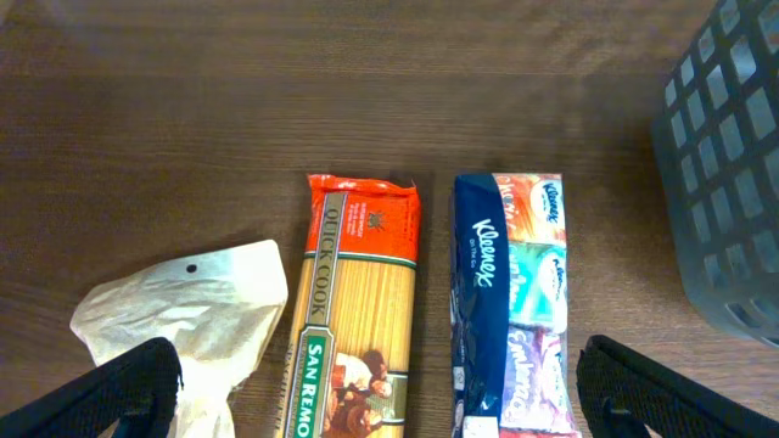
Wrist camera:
- Would the gripper's fingertips need to travel more than 14 centimetres in a straight line to reach the pasta packet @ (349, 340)?
- Yes
- Is the plain white pouch out of reach for the gripper fingertips if they can only go 10 centimetres in a straight line?
- Yes
